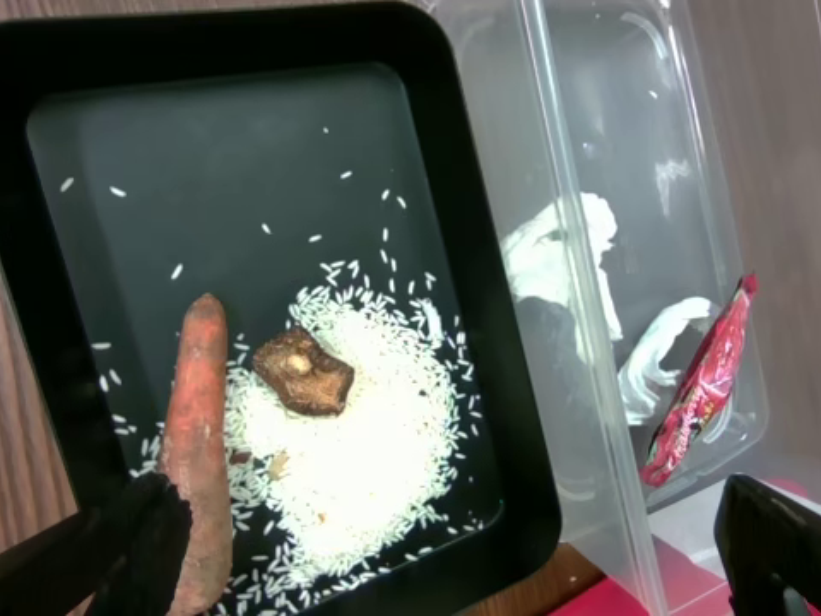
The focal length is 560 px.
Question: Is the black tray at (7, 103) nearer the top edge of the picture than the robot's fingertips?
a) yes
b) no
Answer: a

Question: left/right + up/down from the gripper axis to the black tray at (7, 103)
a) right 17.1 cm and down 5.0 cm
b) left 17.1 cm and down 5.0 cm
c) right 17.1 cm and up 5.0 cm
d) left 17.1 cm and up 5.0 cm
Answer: d

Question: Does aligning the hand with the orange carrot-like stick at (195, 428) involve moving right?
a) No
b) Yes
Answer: a

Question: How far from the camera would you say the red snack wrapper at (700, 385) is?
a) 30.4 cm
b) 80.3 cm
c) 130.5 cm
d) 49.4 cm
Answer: a

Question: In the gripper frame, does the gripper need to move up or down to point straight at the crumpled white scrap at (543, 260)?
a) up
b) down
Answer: b

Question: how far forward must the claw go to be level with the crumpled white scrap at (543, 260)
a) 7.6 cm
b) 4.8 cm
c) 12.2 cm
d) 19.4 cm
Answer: d

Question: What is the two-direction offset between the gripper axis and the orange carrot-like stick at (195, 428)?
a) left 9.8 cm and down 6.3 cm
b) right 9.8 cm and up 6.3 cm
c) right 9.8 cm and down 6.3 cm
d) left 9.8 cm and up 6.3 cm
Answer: a

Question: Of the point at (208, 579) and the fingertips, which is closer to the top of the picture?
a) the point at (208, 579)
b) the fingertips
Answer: b

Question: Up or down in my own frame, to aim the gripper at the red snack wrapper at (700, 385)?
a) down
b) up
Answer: a

